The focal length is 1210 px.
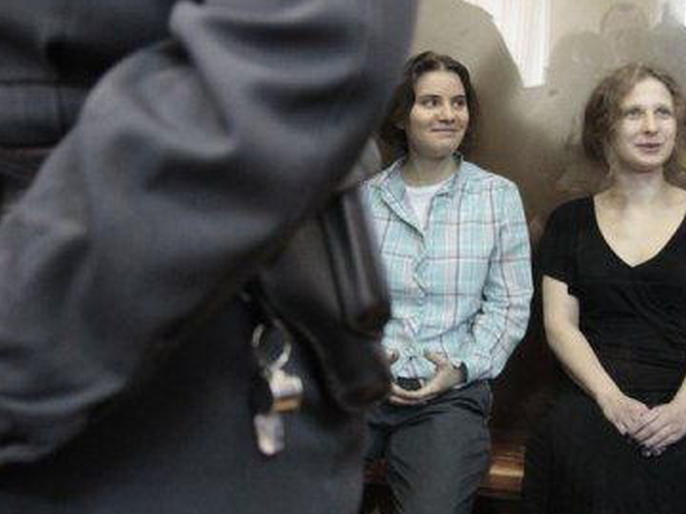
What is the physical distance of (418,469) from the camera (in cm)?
214

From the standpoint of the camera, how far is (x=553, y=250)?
7.57 ft

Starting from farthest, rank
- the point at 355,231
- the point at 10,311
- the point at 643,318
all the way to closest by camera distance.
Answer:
the point at 643,318 → the point at 355,231 → the point at 10,311

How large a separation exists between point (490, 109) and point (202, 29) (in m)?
2.03

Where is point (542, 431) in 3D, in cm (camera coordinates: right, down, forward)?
(36, 32, 220)

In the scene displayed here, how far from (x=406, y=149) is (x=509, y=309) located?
0.38 m

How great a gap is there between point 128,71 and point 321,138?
0.28ft

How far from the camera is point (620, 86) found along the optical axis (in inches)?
93.1

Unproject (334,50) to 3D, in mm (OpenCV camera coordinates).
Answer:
(-3, -82, 483)

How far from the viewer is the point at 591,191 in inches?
92.1

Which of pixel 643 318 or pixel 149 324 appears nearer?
pixel 149 324

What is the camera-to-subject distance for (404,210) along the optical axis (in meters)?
2.35

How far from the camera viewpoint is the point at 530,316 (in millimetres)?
2284

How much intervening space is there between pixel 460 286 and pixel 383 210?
0.69 ft

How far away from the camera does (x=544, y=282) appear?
7.53ft

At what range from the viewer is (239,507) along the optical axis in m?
0.55

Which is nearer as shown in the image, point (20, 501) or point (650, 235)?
point (20, 501)

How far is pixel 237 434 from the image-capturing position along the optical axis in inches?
21.7

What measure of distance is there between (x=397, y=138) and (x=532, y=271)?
0.37 metres

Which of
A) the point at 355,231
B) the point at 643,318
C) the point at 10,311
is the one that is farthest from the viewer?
the point at 643,318

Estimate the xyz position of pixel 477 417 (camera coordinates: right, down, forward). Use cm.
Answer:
(25, 30, 223)

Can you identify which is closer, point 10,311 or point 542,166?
point 10,311

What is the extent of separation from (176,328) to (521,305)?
185 centimetres
